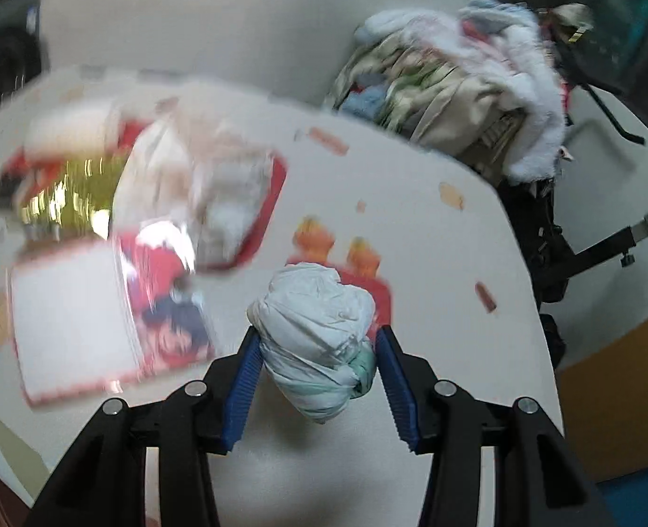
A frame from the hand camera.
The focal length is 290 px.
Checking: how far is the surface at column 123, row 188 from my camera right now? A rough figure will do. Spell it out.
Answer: one hundred seventy-six millimetres
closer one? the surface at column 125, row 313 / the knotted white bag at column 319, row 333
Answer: the knotted white bag at column 319, row 333
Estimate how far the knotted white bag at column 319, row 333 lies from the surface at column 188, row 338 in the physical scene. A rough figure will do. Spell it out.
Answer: one hundred ten millimetres
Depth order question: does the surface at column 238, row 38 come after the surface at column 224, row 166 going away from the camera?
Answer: yes
